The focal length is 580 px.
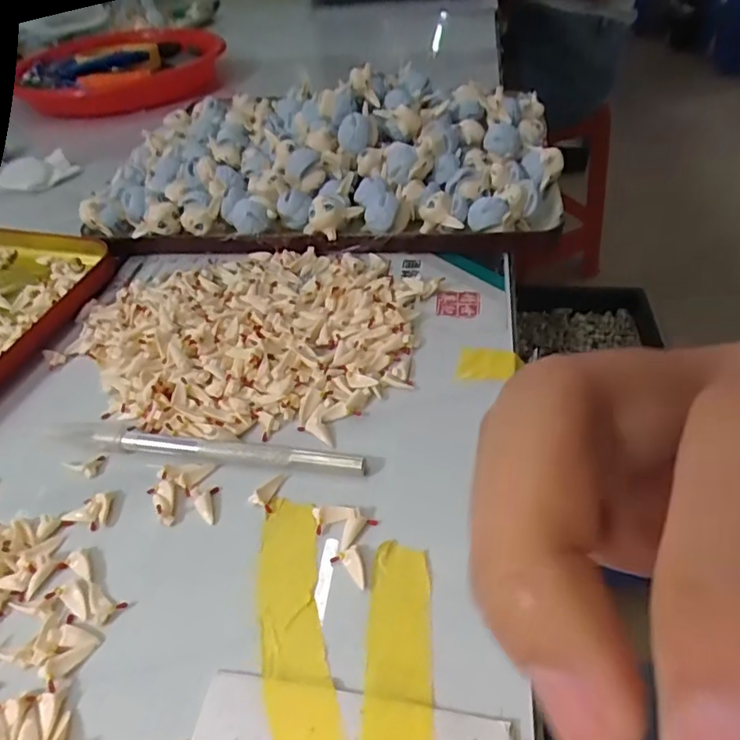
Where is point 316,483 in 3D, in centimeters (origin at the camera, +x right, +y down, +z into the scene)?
(-2.1, 4.5, 23.0)

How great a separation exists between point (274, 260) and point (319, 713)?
24.7 centimetres

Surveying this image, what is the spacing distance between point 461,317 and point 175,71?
49.8 cm

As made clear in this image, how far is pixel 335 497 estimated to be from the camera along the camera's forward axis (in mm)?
225

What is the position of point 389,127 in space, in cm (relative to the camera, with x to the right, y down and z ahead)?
(1.3, -15.9, 38.4)

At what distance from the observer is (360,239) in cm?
34.1

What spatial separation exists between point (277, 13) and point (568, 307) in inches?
31.08

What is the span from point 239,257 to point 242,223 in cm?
2.0

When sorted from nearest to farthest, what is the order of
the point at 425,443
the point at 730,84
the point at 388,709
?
the point at 388,709
the point at 425,443
the point at 730,84

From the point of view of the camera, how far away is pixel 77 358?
292 mm

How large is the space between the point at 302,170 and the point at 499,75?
1.218 ft

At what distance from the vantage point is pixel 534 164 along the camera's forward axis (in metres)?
0.360

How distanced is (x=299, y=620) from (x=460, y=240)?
0.745ft

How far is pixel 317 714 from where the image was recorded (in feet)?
0.554

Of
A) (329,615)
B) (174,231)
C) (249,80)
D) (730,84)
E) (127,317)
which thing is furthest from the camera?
(730,84)

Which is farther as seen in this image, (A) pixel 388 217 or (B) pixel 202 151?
(B) pixel 202 151

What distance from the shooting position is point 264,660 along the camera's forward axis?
18.2 centimetres

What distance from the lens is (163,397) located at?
26.5cm

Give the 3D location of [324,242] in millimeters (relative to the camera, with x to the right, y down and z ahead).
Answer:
(-27, -75, 343)

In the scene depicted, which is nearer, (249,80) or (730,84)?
(249,80)

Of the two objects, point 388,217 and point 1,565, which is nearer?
point 1,565

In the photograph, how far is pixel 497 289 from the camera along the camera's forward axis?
31.3 centimetres

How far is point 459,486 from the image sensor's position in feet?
0.744
